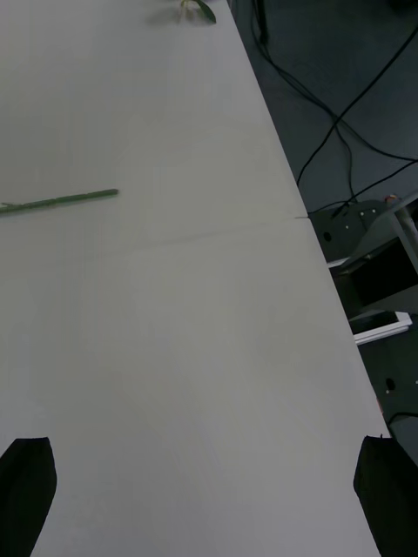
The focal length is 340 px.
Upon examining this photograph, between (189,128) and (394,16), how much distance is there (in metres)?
1.843

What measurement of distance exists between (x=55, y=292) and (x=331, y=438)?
11.20 inches

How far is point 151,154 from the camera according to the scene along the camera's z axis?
0.383m

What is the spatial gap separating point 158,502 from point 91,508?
0.053 m

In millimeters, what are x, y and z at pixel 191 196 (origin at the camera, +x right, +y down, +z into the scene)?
(-17, -89, 368)

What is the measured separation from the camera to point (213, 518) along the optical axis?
27.1cm

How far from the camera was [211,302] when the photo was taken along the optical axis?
33.0cm

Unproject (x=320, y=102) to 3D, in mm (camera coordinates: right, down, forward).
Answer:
(471, -732, 1402)

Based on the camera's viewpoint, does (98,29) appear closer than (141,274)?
No

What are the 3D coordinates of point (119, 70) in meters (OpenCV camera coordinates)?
(-0.109, -0.262, 0.423)

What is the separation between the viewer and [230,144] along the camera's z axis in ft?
1.295

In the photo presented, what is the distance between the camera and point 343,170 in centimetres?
129.0

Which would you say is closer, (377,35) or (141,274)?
(141,274)

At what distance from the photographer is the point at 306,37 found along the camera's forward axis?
59.98 inches

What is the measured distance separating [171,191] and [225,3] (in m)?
0.320

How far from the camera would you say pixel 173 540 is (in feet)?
0.869

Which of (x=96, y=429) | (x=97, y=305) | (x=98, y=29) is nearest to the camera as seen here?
(x=96, y=429)

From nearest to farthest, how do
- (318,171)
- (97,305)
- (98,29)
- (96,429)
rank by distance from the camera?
(96,429), (97,305), (98,29), (318,171)

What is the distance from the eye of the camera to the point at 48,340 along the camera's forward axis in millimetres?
310

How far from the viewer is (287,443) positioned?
0.960 ft

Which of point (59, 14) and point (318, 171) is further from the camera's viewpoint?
point (318, 171)

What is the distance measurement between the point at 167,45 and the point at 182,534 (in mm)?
539

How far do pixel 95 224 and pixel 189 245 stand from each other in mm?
100
